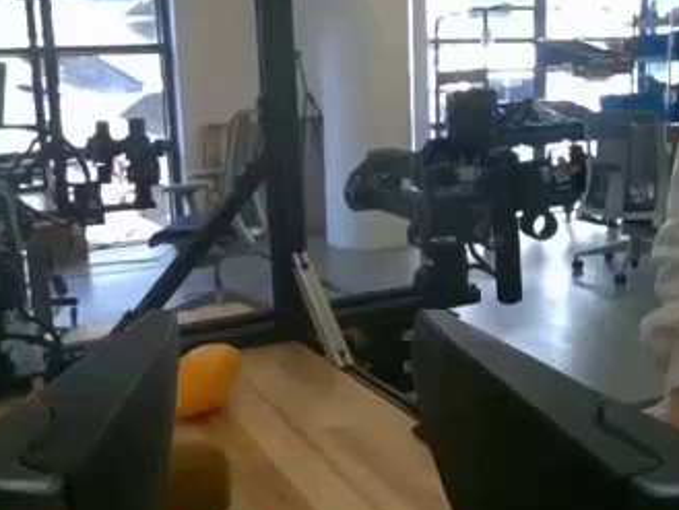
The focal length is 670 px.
Who is nearer to the camera, point [483, 149] or point [500, 32]?

point [483, 149]

How far is point [211, 157] from where the picture was taken (metres)?

4.13 metres

what's the real distance point [622, 36] to point [483, 149]
Give it in metres.

4.42 metres

depth from camera for point [622, 36]
Give it in metres.

4.82 metres

Tell me how far it is between point [211, 157] and point [269, 494]. Give it in metres.

3.80 metres

